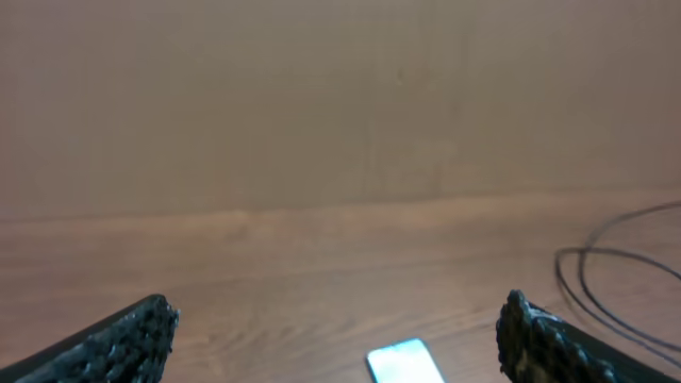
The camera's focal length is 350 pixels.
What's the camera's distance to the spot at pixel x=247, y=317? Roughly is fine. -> 45 centimetres
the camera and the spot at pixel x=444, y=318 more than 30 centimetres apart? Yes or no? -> yes
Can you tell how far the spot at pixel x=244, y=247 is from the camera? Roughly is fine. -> 56 centimetres
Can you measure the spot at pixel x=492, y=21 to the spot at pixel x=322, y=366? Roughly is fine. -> 54 centimetres
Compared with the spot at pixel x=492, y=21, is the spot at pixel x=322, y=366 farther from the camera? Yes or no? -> no
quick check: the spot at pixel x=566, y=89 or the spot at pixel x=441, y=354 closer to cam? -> the spot at pixel x=441, y=354
